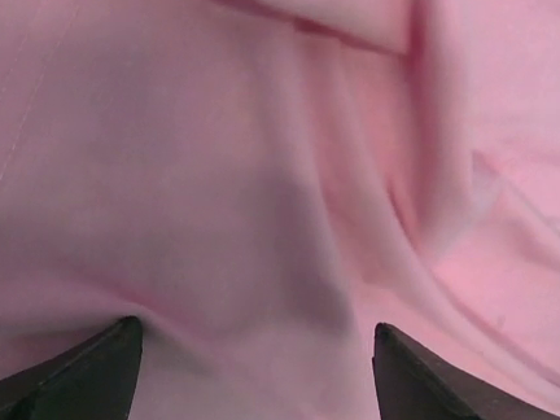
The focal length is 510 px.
Only counting the approach direction, the pink cloth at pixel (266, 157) is forward of the fingertip plane by 3.9 cm.
Lining my fingers up with the pink cloth takes a sideways move of 0.3 cm right.
